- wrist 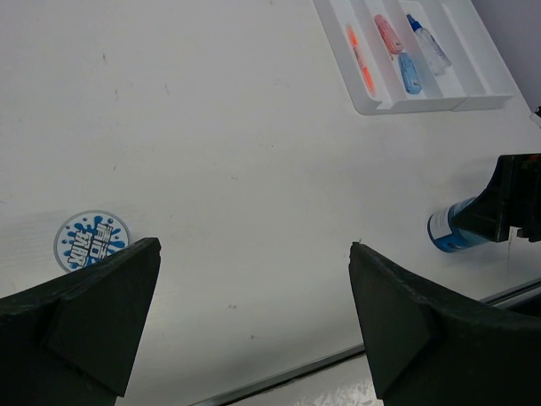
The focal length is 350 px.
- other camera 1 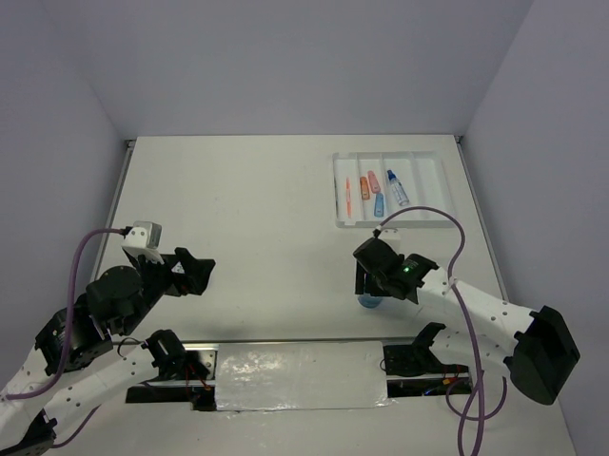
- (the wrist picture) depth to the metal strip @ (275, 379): 14.8 in
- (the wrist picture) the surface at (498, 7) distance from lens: 31.2 in
